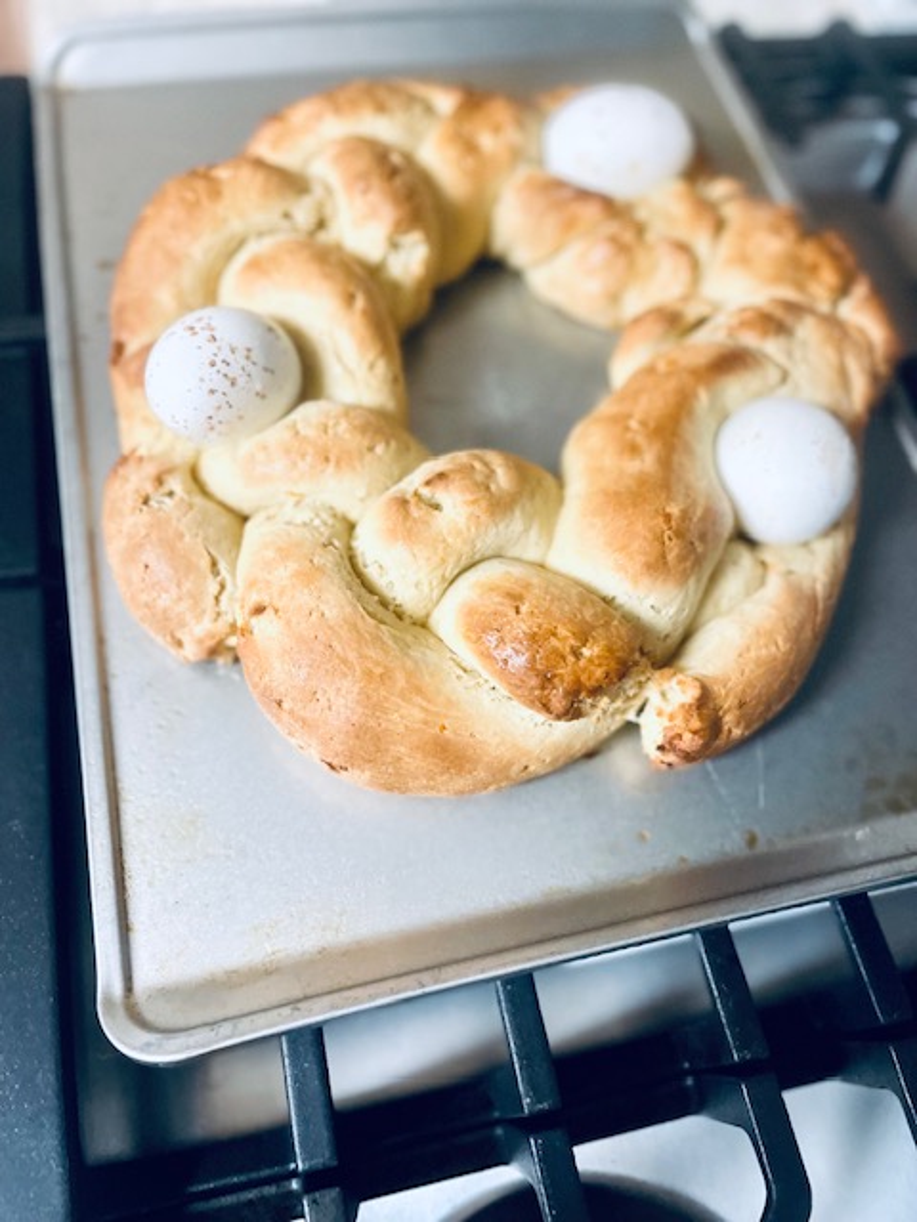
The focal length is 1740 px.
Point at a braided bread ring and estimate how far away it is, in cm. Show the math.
Pixel: (482, 539)
Edges: (115, 316), (837, 579)
Apparent span = sqrt((837 - 115)^2 + (579 - 316)^2) = 768 px
Physical span ≈ 27.9 cm
Distance = focal length * physical span / apparent span = 1740 * 27.9 / 768 = 63.2 cm
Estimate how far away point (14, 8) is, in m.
0.86
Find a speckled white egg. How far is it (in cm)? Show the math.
Pixel: (222, 375)
Edges: (146, 388), (298, 361)
Apparent span = sqrt((298 - 146)^2 + (388 - 361)^2) = 154 px
Physical span ≈ 5.5 cm
Distance = focal length * physical span / apparent span = 1740 * 5.5 / 154 = 62.1 cm
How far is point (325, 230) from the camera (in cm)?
70.2
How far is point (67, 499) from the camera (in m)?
0.66
